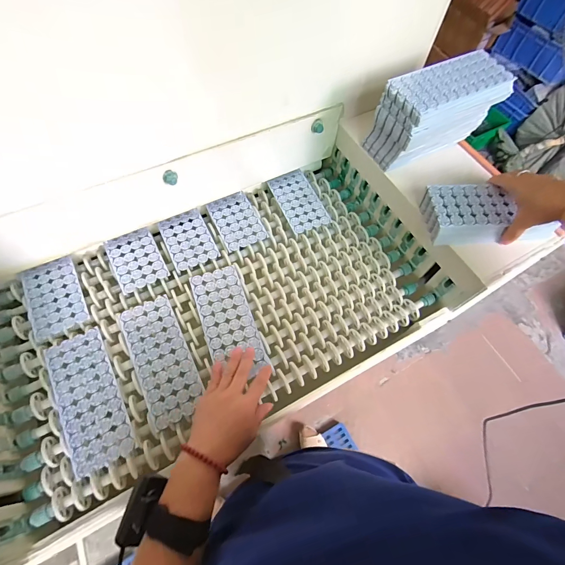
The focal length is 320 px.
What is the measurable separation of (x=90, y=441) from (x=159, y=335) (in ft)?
0.559

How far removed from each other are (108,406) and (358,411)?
3.616 ft

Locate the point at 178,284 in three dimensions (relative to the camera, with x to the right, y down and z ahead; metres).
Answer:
(-0.187, 0.004, 0.580)

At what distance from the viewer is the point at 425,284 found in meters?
0.619

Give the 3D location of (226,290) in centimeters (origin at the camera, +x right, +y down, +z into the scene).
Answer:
(-9.9, 1.3, 56.6)

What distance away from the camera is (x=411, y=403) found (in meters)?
1.457

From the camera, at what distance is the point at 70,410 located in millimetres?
468

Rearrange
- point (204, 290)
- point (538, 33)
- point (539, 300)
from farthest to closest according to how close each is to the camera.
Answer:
point (538, 33)
point (539, 300)
point (204, 290)

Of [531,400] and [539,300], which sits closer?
[531,400]

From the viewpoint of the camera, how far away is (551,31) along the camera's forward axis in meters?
1.768

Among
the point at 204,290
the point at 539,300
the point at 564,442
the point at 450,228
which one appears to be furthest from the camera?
the point at 539,300

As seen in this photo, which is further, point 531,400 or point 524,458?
point 531,400

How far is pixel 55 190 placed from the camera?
1.642 feet

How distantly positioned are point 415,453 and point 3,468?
1.380 meters

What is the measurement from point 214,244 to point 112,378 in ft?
0.920

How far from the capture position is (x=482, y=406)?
1.458m

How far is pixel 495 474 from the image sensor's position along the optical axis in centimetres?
134.7

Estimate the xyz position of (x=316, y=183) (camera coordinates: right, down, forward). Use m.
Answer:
(0.075, -0.217, 0.707)

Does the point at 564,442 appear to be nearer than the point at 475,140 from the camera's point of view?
Yes

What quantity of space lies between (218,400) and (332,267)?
32.8cm

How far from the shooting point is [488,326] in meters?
1.555

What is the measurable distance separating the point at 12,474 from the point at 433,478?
1421 mm

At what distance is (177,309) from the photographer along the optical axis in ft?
1.829
